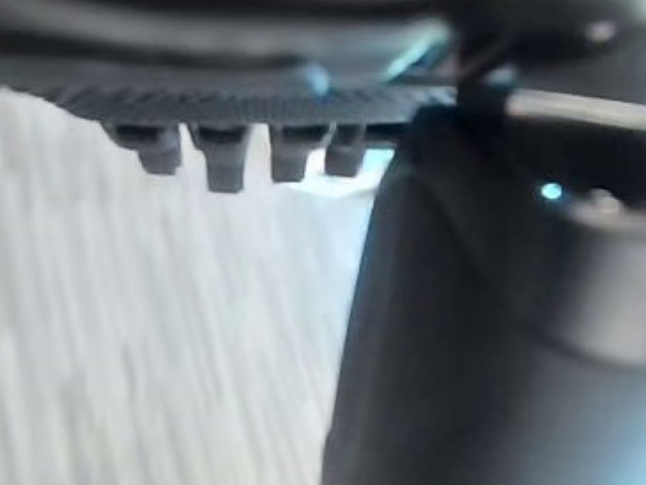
What's the difference between how far point <13, 370> is and how far point <386, 432> is from the camera? Use inches.
About 26.2 inches.
Checking: how far is point <381, 197> from my camera right now? Use inches.
About 2.7 inches.
how far is point <386, 432> from point <75, 452> in real life
Use inches.
About 32.8 inches.
How far away does point <342, 101> sit from the point where this was shot? Use inches.
About 2.4 inches.
the depth at point <369, 478>? Use inches.
About 2.8 inches.
depth of point <229, 100>
Use inches.
About 2.3 inches.
I'd like the distance from the camera to point <75, 452>. Use inches.
About 29.9 inches.
